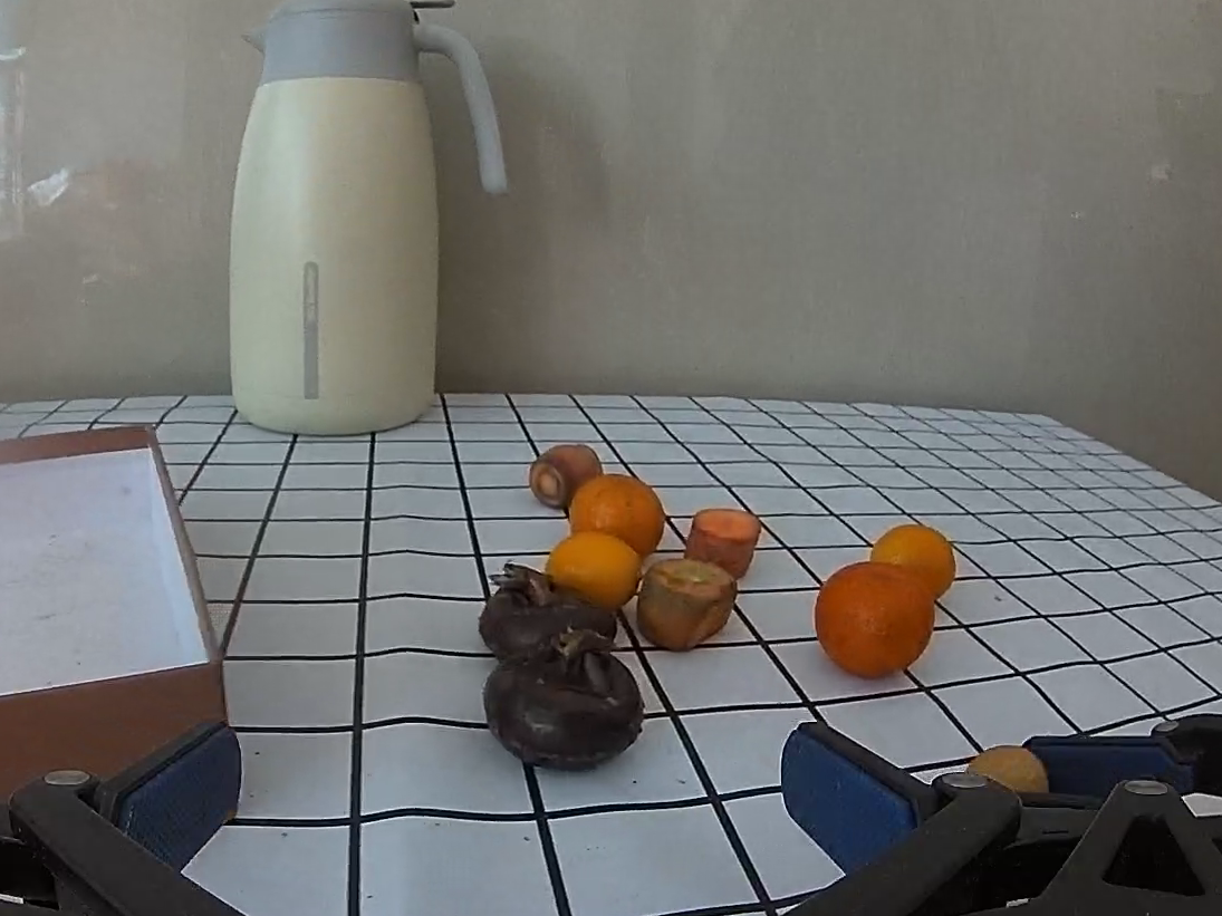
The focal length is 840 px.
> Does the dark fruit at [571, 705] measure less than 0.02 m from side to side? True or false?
False
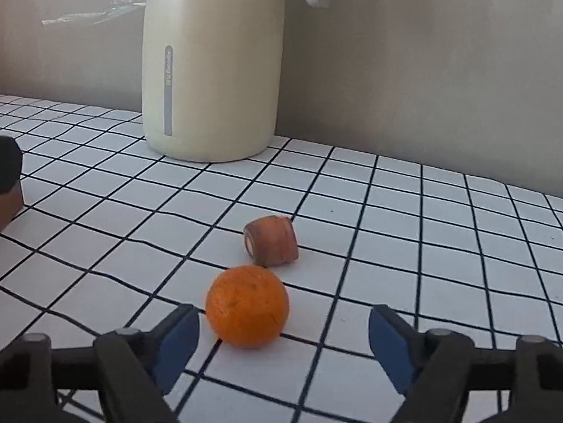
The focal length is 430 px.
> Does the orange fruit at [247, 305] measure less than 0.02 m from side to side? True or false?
False
